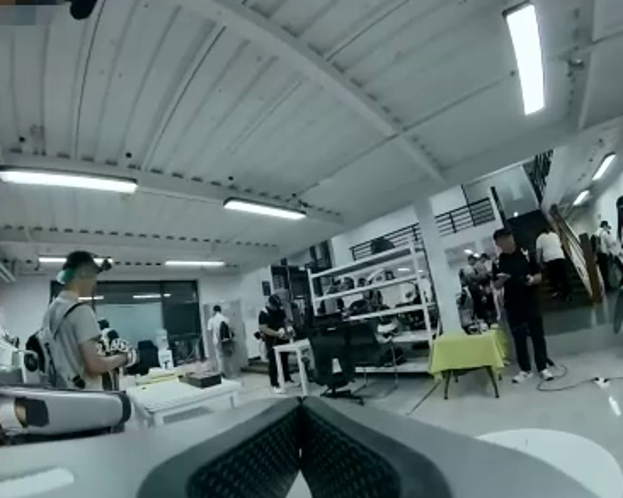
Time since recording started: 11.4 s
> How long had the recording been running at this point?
The recording had been running for 11.4 seconds.
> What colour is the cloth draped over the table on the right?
Yellow-green
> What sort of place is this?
A large indoor workshop or lab
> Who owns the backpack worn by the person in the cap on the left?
The photo can't tell me who owns that backpack.
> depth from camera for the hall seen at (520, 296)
2.34 m
